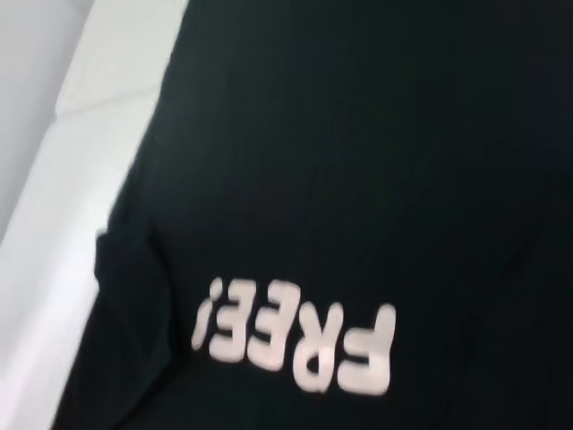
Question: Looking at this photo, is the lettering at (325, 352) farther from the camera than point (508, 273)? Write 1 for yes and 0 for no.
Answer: 1

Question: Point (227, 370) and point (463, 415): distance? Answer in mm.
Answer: 168 millimetres.

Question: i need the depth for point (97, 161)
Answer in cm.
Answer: 62.5 centimetres.

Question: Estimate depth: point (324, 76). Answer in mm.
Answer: 417 millimetres.

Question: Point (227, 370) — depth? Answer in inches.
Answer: 14.7 inches.

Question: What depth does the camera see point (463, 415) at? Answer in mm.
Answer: 262 millimetres.

